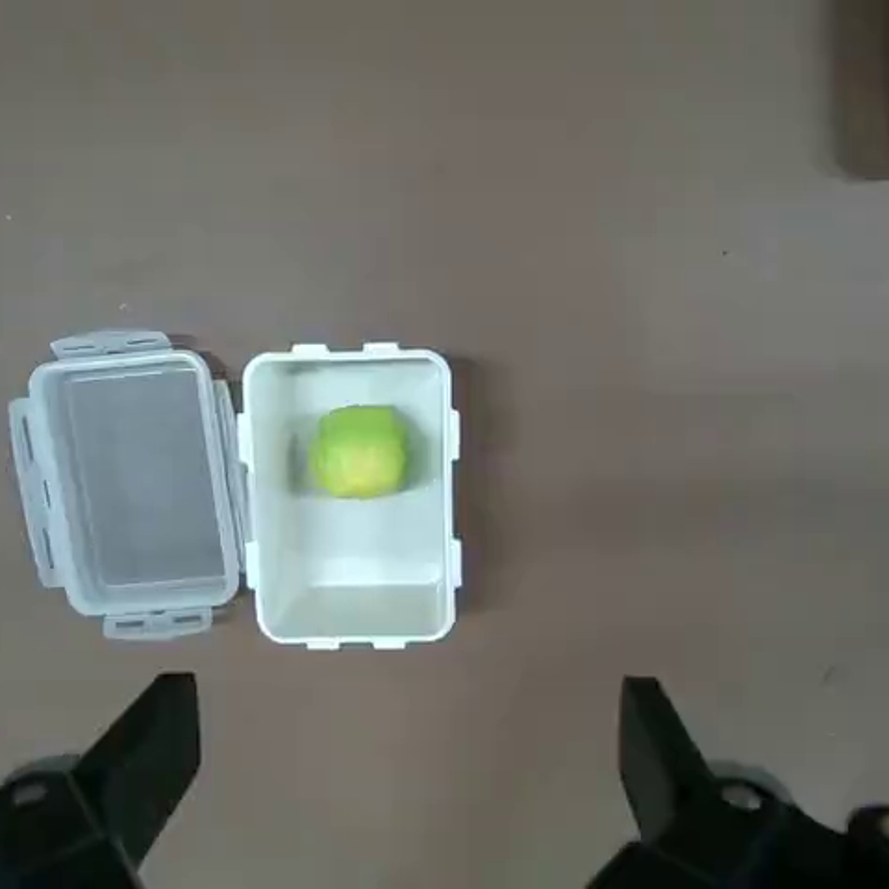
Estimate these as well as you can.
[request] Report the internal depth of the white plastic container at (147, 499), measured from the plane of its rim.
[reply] 10.1 cm
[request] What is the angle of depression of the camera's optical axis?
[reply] 82 deg
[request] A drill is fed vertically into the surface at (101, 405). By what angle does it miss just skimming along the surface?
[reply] 89 deg
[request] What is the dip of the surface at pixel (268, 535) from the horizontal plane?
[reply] 82 deg
